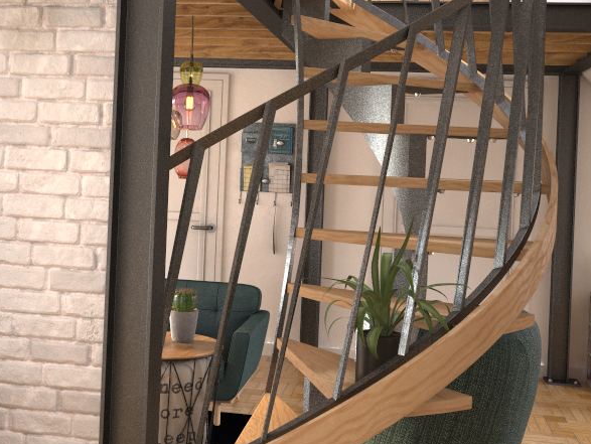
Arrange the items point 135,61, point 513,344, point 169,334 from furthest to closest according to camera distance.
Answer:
point 169,334, point 513,344, point 135,61

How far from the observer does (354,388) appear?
280cm

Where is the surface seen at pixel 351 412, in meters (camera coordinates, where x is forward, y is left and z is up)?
(2.75, -0.17, -0.57)

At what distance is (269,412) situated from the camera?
9.07 ft

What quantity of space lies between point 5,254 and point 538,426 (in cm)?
414

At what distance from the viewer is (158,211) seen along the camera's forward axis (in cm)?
253

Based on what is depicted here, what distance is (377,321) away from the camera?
3015 millimetres

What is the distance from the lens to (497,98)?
4.08 metres

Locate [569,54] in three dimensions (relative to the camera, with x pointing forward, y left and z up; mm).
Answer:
(6087, -1858, 1138)

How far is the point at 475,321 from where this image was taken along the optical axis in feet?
9.56

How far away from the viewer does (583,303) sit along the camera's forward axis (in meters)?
7.07

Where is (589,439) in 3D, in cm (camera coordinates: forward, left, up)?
(561, -177, -131)

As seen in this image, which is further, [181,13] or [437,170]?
[181,13]

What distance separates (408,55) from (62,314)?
4.32ft

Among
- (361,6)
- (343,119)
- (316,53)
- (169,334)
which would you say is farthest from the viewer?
(343,119)

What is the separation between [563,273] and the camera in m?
6.99

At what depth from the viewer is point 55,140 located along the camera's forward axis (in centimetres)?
262

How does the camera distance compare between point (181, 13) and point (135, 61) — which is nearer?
point (135, 61)

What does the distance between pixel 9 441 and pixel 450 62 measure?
1.81 m

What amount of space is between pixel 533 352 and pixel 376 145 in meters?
1.14

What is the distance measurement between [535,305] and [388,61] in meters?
2.23

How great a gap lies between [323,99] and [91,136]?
4.67 m

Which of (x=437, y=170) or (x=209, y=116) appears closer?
(x=437, y=170)
